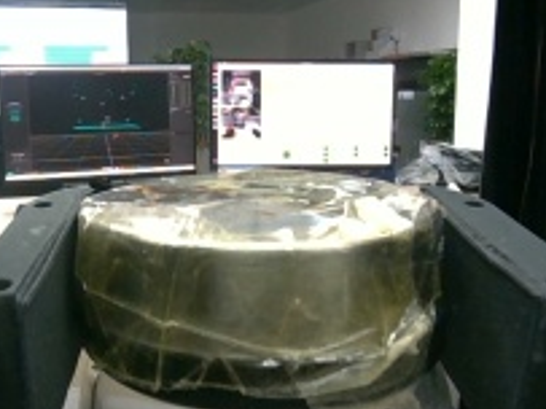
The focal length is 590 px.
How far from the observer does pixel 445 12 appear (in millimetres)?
5166

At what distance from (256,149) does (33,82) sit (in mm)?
693

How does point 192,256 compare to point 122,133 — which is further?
point 122,133

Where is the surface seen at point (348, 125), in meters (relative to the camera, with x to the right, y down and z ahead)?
(0.229, -0.248, 1.852)

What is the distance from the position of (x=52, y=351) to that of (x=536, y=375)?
6.2cm

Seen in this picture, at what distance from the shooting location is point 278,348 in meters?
0.07

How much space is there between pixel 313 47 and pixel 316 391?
686.5 cm

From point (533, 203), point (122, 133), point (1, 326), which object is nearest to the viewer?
point (1, 326)

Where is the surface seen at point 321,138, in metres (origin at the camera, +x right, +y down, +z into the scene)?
(0.145, -0.205, 1.839)

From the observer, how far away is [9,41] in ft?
13.39

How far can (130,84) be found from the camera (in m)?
1.73

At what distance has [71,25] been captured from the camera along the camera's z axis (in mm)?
4273

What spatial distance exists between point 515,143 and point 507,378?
1.25 metres

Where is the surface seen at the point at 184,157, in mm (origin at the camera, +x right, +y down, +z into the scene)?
(-282, -148, 1822)

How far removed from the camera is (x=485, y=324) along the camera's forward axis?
0.09m

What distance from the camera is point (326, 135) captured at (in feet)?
6.04

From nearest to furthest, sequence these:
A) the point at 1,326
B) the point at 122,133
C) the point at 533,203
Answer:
1. the point at 1,326
2. the point at 533,203
3. the point at 122,133

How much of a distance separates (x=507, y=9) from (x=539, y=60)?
11.6 centimetres

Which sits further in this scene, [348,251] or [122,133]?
[122,133]

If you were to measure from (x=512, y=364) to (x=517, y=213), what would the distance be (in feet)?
4.22

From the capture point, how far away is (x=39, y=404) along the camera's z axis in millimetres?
74

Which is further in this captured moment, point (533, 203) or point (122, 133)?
point (122, 133)

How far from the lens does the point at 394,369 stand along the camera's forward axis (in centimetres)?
8.0
